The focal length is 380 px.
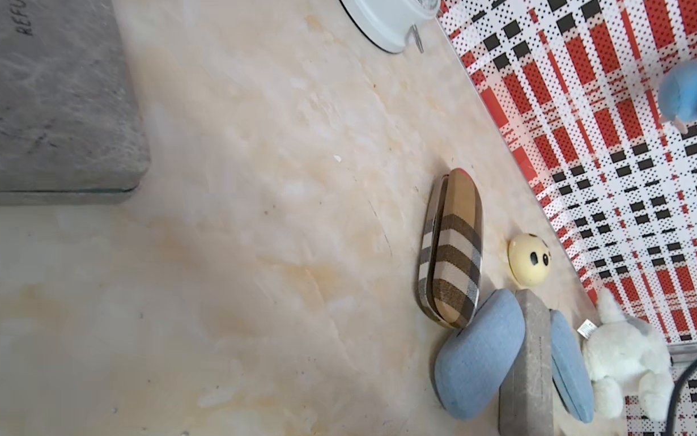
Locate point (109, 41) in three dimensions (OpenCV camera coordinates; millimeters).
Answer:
(-97, -68, 191)

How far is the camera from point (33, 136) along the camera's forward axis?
0.535ft

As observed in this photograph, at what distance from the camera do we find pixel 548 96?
0.58 metres

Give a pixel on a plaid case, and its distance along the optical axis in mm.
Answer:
[454,248], 322 mm

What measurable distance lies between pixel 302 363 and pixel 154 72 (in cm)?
17.3

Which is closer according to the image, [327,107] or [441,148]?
[327,107]

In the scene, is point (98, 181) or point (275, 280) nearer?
point (98, 181)

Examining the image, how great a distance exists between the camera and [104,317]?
188mm

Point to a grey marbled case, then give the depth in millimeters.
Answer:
[3, 66], 165 millimeters

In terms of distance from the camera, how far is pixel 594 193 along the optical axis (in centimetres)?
63.4

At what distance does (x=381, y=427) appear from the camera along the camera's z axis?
10.39 inches

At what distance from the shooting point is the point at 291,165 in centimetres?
28.3

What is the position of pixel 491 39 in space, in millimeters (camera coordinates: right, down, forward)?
(218, -250, 567)

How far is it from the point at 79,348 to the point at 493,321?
0.29 m

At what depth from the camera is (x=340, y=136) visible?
1.067 feet

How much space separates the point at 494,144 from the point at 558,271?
242 mm

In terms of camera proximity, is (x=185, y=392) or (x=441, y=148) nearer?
(x=185, y=392)

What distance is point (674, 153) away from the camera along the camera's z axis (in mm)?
532
